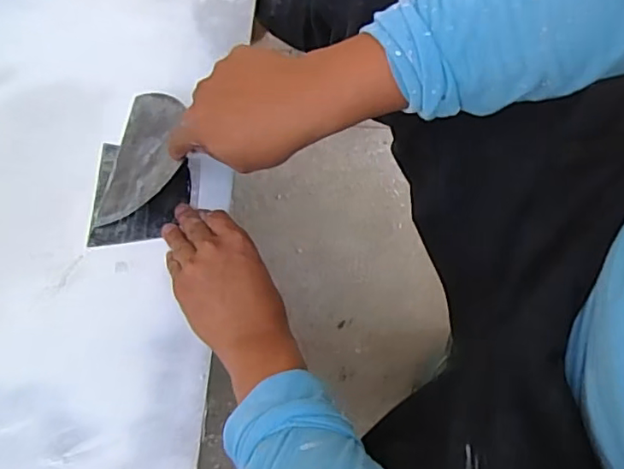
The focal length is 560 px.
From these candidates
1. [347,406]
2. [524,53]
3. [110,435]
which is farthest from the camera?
[347,406]

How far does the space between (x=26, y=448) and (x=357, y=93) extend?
38.9cm

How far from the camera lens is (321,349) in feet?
2.735

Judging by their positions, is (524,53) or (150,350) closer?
(524,53)

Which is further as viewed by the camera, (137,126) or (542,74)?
(137,126)

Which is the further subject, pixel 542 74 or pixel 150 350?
pixel 150 350

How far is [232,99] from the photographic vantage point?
0.394 meters

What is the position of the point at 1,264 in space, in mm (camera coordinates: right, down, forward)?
(-288, 28, 519)

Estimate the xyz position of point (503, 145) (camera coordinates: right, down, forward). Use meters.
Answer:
(0.153, -0.071, 0.446)

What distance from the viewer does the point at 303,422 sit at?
13.66 inches

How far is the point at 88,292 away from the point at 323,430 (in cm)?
27.7

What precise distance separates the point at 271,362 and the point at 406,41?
239mm

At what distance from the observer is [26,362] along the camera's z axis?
0.486 metres

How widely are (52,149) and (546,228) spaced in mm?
469

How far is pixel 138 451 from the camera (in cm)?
46.3

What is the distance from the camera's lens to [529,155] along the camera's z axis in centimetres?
42.6

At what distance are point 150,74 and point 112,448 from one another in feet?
1.228

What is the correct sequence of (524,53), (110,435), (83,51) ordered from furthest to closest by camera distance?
(83,51) → (110,435) → (524,53)

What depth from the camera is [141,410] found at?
1.556ft

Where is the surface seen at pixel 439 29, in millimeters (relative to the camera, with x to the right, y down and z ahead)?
(76, -122, 334)

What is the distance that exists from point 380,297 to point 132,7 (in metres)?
0.528

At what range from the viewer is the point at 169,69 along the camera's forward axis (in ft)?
1.991

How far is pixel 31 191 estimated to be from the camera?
549mm
